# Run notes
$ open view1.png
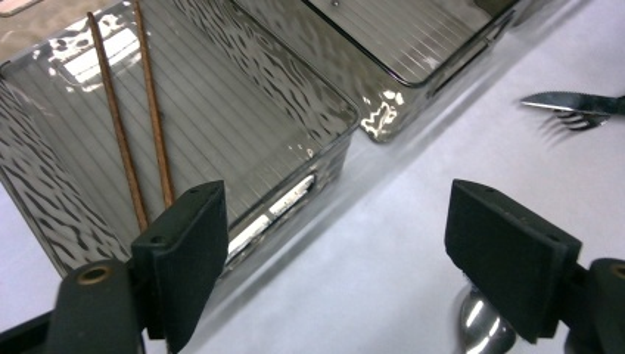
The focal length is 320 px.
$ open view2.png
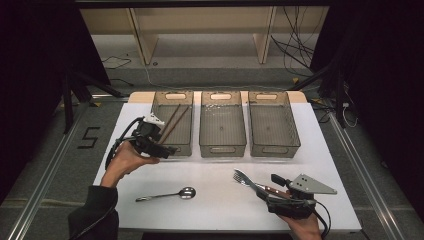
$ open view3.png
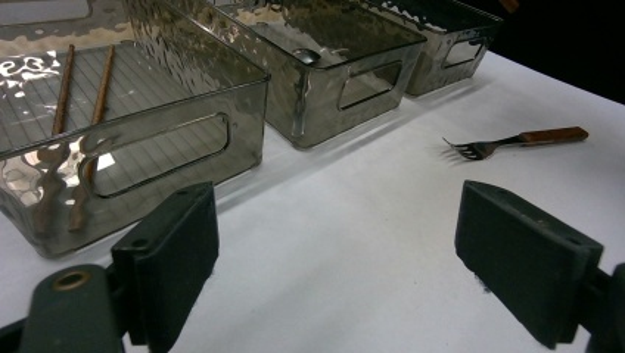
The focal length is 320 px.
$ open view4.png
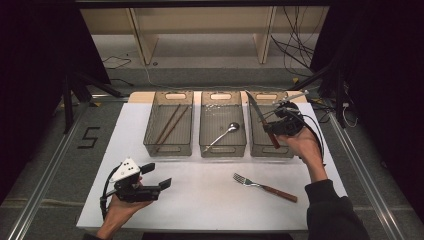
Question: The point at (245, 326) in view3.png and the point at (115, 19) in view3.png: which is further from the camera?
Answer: The point at (115, 19) in view3.png.

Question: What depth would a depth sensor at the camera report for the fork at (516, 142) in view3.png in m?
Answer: 0.326m.

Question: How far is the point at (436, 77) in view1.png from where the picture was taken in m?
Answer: 0.183m.

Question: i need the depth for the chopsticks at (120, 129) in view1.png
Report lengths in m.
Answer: 0.240m.

